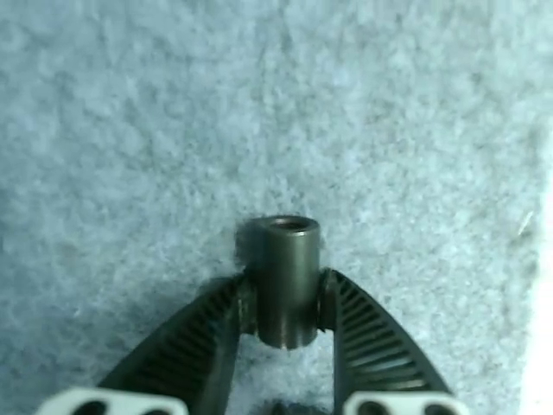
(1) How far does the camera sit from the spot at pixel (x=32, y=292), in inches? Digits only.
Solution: 4.2
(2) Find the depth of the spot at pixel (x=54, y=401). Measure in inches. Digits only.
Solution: 2.7
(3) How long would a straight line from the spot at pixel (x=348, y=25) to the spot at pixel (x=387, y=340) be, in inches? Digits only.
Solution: 3.2
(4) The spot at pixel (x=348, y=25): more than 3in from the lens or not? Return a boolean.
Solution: true
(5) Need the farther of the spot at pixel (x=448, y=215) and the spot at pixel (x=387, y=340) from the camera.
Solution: spot at pixel (x=448, y=215)
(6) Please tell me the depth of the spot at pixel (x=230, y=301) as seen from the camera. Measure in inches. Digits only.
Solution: 4.1
